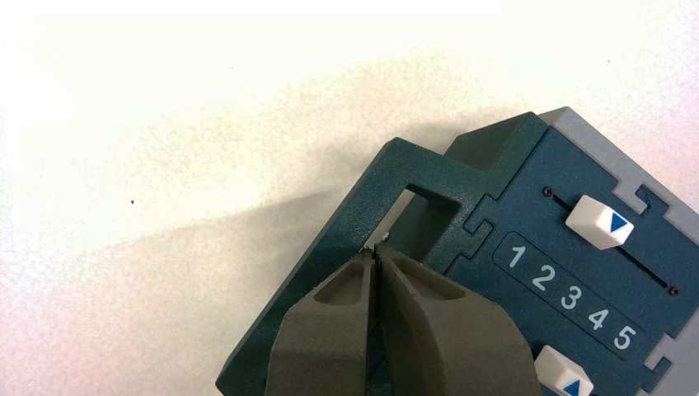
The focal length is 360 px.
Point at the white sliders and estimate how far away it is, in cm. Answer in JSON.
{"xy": [599, 221], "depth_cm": 12.7}
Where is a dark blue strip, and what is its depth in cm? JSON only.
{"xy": [568, 293], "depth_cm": 14.3}
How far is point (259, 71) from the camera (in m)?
0.209
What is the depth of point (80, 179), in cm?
20.3
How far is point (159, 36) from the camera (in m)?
0.203
